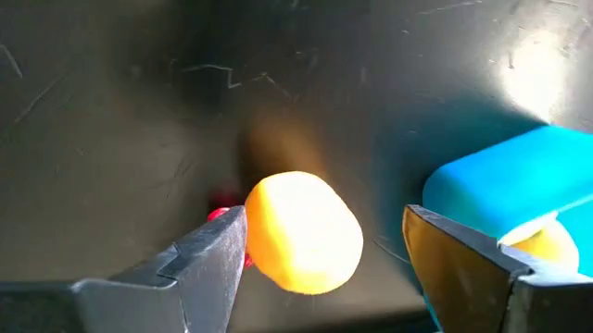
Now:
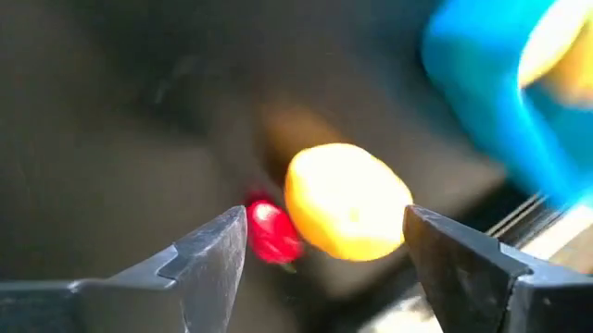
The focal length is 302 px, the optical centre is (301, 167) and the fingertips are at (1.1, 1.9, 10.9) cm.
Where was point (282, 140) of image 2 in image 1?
[264, 153]
